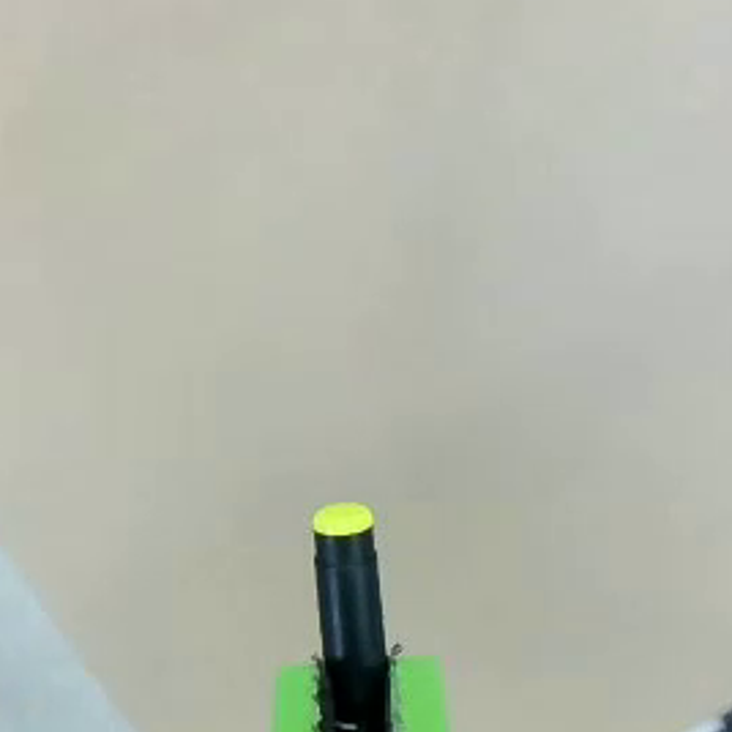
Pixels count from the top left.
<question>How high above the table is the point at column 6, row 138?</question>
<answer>It's 0.0 centimetres up.</answer>
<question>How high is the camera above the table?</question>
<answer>It's 42.0 centimetres up.</answer>
